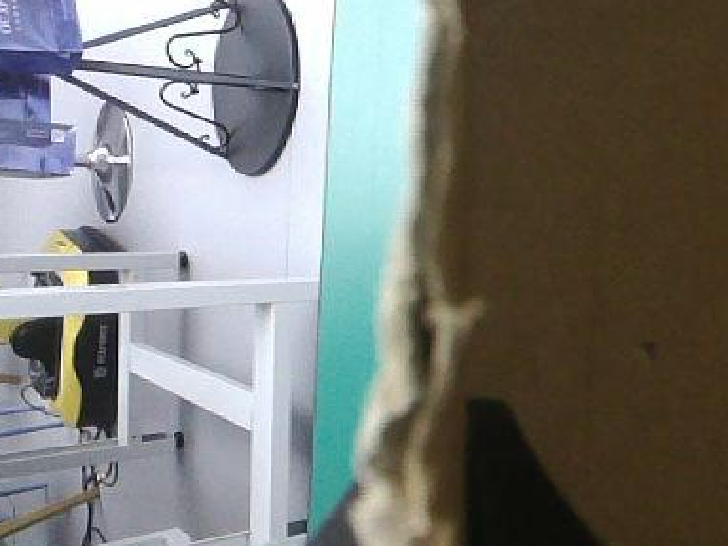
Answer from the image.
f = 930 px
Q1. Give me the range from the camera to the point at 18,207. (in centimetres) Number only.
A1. 414.1

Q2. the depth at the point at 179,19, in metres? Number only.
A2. 2.743

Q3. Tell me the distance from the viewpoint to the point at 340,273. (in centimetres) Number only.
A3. 53.6

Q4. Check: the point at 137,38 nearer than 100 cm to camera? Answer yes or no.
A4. No.

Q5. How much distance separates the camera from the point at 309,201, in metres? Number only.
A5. 2.254

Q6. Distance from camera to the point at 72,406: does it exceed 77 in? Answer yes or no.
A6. Yes.

